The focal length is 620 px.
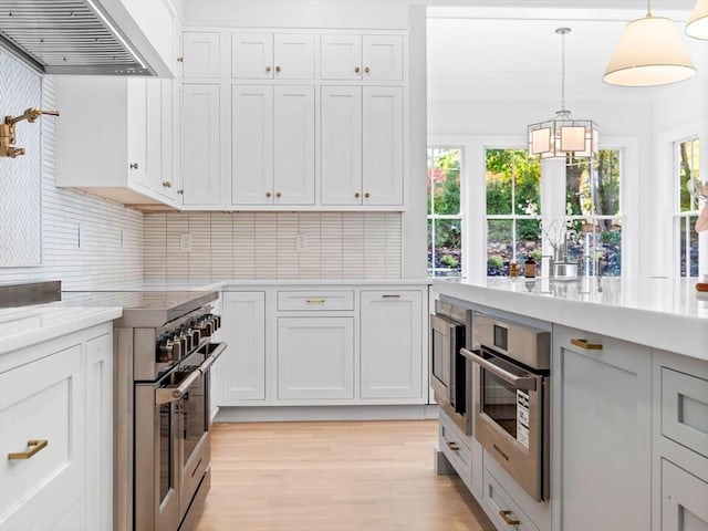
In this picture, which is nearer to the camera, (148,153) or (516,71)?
(148,153)

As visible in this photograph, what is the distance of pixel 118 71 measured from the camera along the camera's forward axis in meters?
2.49

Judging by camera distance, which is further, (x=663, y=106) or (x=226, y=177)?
(x=663, y=106)

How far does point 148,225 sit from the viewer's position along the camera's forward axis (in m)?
4.40

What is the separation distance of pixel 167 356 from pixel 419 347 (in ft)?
8.29

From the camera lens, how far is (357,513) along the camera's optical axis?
247 cm

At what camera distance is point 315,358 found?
13.0 feet

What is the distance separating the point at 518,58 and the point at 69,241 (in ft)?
14.7

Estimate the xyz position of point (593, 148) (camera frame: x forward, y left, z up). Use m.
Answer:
(4.93, -1.92, 0.93)

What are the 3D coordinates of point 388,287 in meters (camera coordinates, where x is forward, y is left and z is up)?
(3.98, -0.23, -0.14)

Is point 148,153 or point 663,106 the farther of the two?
point 663,106

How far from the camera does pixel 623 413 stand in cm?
127

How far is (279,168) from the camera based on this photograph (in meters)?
4.16

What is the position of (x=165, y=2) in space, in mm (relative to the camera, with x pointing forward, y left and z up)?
(3447, 1055, 1469)

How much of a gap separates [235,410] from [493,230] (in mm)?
4178

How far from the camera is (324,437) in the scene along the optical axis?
3.60 metres

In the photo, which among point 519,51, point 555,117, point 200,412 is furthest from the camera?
point 555,117

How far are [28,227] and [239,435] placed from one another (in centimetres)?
177

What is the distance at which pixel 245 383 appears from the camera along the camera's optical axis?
3.93m

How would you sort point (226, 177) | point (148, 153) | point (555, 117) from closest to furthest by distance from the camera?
point (148, 153) < point (226, 177) < point (555, 117)

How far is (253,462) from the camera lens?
10.2 ft

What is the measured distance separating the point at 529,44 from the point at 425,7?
1.59 meters

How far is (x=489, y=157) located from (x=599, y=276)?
4.85 meters
